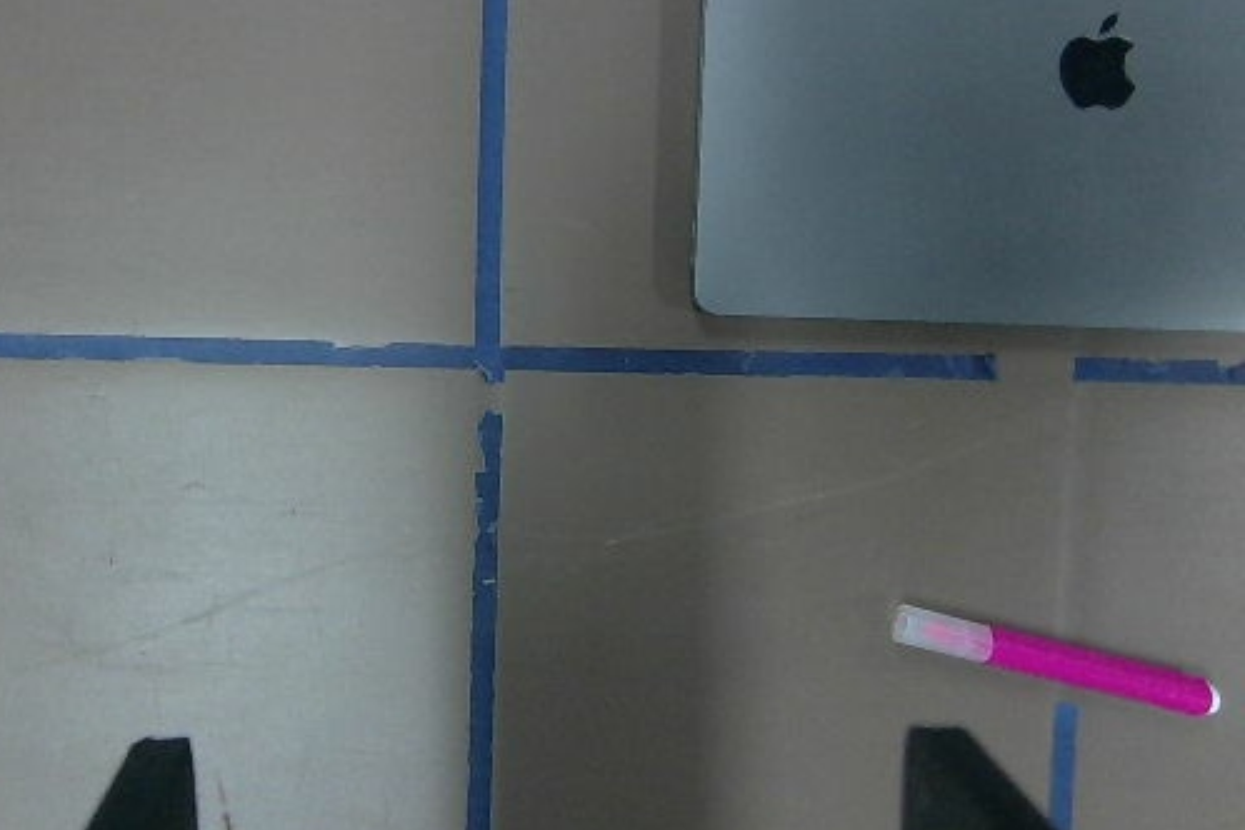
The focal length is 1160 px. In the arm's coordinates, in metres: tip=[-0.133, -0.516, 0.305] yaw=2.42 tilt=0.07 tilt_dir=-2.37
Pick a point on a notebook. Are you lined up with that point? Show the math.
Notebook: pixel (976, 38)
Going straight down, the gripper lands at: (479, 458)
Gap right in the picture: about 0.199 m
Gap up in the picture: about 0.166 m
Picture right, in the arm's axes = (cos(yaw), sin(yaw)) = (cos(2.42), sin(2.42)) = (-0.751, 0.661)
Picture up, in the arm's axes = (-sin(yaw), cos(yaw)) = (-0.661, -0.751)
Move = gap right * picture right + gap up * picture up = 0.199 * (-0.751, 0.661) + 0.166 * (-0.661, -0.751) = (-0.259, 0.007) m
Target = tip + move = (-0.133, -0.516) + (-0.259, 0.007) = (-0.392, -0.509) m
Distance to move = sqrt((-0.259)^2 + 0.007^2) = 0.259 m
Lined up (within 0.02 m)? 0.259 >= 0.02, so no
